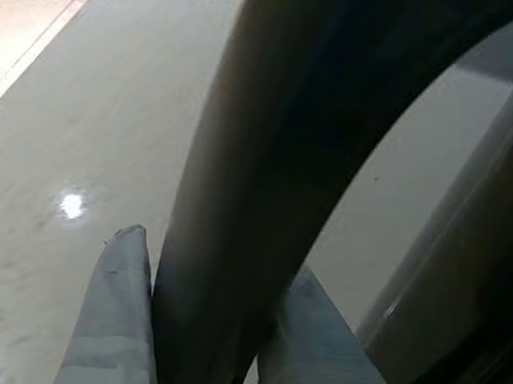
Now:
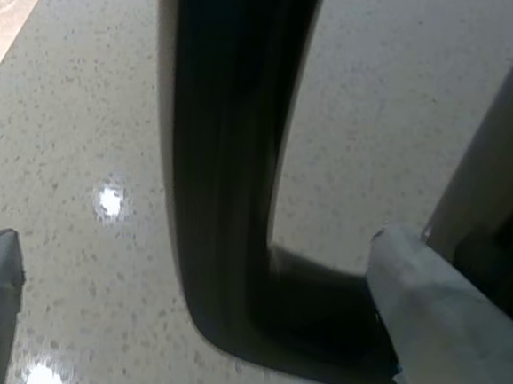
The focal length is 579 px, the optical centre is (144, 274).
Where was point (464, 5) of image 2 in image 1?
[436, 144]
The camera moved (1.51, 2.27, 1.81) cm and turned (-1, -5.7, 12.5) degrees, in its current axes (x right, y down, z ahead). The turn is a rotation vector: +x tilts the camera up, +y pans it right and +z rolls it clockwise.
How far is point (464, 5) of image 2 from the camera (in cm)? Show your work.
Same point in image 1: (436, 144)
Lens distortion: too large to triangulate
Estimated depth ≈ 32.7 cm
